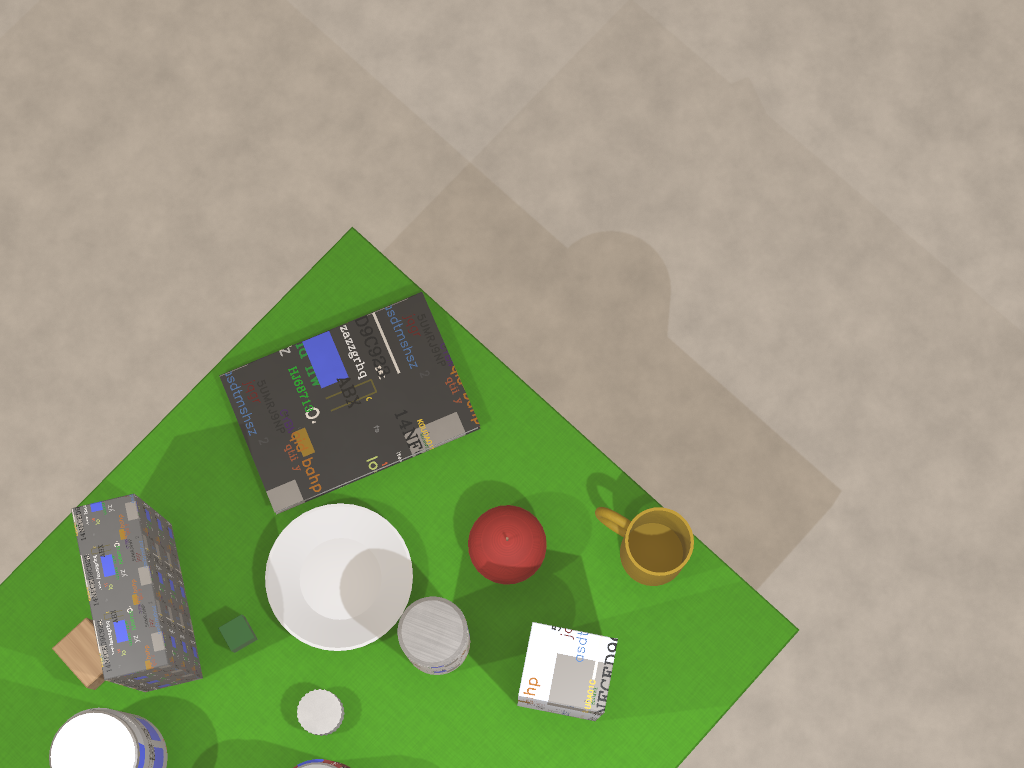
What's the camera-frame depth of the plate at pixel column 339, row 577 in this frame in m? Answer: roughly 1.91 metres
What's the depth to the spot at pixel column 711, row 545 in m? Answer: roughly 2.53 metres
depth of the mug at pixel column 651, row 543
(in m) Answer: roughly 1.91 metres
